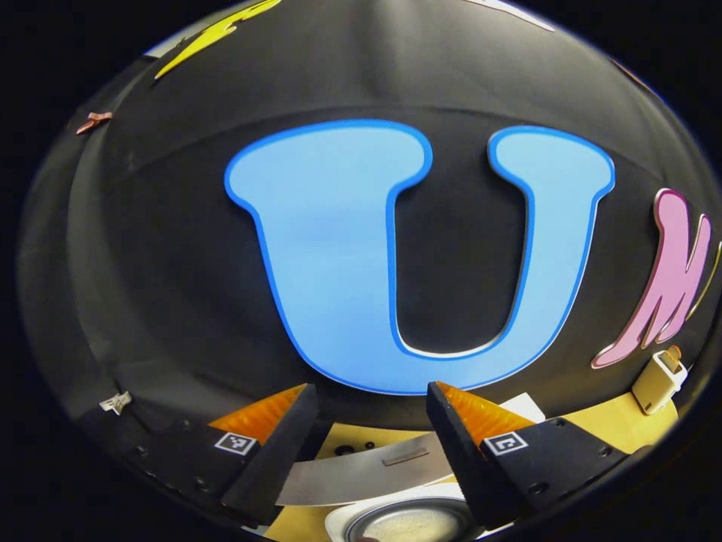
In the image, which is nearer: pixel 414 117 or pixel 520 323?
pixel 414 117

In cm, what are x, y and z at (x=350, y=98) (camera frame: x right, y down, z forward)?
(-1.0, -14.6, 13.6)

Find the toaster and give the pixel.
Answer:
[657, 381]

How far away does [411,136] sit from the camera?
0.141 m

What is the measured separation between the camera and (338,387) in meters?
0.265

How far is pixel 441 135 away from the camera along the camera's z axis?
13.8cm

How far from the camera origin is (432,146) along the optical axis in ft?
0.467

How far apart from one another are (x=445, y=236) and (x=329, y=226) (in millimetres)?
86

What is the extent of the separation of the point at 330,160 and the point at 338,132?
1.02 inches

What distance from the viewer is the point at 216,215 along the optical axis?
188mm

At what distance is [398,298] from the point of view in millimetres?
194

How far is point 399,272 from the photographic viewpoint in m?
0.185

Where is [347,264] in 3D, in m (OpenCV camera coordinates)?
(-0.010, -0.006, 0.187)

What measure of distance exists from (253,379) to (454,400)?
289 mm

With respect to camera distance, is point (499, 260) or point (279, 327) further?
point (279, 327)

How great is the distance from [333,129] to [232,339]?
27.1 centimetres

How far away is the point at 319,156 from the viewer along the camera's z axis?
6.11 inches

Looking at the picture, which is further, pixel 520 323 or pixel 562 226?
pixel 520 323
